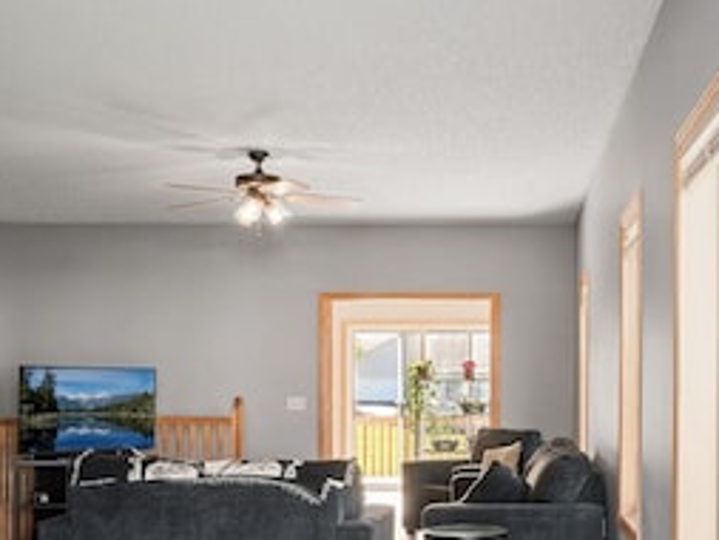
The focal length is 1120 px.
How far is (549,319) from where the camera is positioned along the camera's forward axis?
9.53m

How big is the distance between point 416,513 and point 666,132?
5164 mm

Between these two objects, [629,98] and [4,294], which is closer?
[629,98]

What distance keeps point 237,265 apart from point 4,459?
2607 millimetres

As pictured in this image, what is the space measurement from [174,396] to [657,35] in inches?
250

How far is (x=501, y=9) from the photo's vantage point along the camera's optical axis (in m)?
4.44

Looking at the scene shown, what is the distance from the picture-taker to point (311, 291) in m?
9.72

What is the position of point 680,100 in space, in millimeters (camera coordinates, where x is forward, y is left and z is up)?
(3731, -1062, 553)

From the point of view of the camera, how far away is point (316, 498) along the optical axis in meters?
4.99

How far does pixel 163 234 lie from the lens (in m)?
9.96

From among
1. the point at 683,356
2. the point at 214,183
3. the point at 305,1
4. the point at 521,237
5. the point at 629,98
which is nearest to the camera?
the point at 683,356

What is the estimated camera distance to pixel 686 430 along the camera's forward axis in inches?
138

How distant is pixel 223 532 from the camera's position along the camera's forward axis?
4.93 meters

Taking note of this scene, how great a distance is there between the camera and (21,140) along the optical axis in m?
6.84

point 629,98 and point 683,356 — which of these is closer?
point 683,356

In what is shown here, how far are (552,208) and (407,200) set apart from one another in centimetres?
117

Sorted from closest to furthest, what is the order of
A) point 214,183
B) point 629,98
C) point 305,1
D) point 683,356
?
point 683,356 → point 305,1 → point 629,98 → point 214,183

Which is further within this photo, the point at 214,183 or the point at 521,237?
the point at 521,237

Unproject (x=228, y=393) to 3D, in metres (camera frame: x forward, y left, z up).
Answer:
(9.72, 1.13, -1.08)

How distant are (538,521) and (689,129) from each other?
290 cm

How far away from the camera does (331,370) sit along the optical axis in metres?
9.90

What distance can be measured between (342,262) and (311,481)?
412 cm

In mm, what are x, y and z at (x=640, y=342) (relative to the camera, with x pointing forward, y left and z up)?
(4761, -1212, -313)
